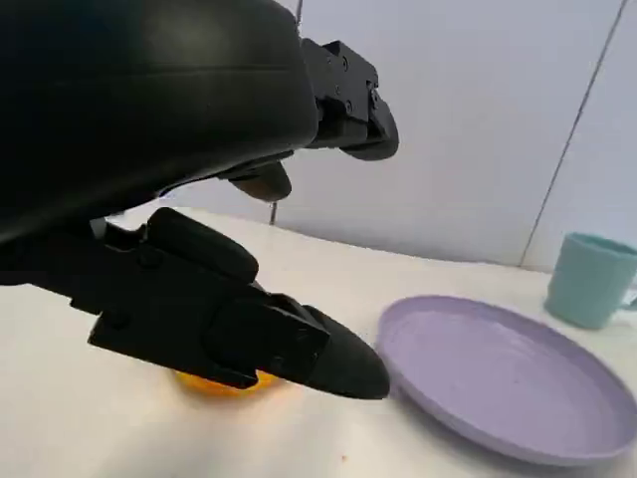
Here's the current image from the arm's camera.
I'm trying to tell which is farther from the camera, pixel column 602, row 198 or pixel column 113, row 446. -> pixel column 602, row 198
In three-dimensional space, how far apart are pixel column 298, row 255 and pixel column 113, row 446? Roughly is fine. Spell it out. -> three hundred fifty-seven millimetres
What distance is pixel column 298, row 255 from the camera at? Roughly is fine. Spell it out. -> five hundred fifty-six millimetres
